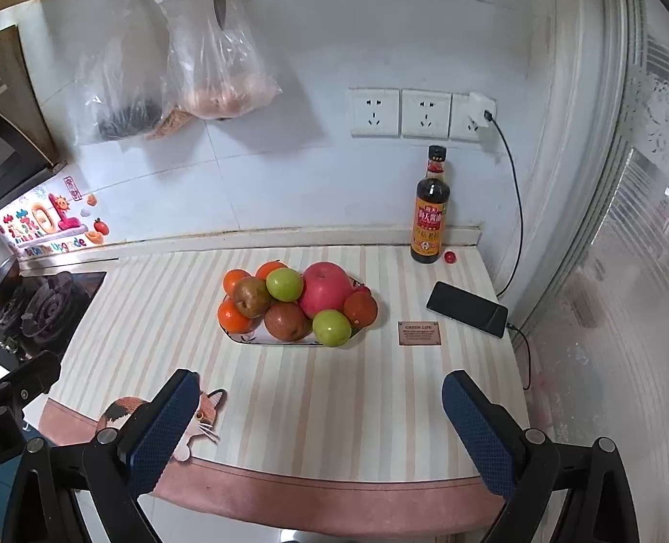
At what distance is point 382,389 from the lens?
43.0 cm

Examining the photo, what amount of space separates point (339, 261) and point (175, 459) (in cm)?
49.2

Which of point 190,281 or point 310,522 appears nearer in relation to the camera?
point 310,522

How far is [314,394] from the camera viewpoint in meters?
0.434

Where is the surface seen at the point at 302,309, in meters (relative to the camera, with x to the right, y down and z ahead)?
(-0.053, 0.063, 0.491)

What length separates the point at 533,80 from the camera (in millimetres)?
352

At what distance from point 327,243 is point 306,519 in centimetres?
53.6

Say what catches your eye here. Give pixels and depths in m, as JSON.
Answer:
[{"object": "soy sauce bottle", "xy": [430, 211], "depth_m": 0.519}, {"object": "big red apple", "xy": [325, 288], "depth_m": 0.473}, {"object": "phone", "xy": [466, 316], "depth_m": 0.502}, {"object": "small red fruit", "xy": [450, 257], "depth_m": 0.597}, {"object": "small card", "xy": [419, 334], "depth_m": 0.494}, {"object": "plate", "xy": [252, 340], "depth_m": 0.493}]

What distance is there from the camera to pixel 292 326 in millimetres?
463

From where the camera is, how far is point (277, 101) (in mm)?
446

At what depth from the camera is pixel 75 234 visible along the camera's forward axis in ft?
2.194

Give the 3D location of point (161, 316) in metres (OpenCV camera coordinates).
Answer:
(-0.368, 0.093, 0.558)

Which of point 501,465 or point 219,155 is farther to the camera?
point 219,155

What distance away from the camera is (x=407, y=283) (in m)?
0.576

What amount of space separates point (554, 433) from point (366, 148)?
638 mm

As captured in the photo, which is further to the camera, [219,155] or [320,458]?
[219,155]

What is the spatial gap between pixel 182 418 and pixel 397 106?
1.671 ft

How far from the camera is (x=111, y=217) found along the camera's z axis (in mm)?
629
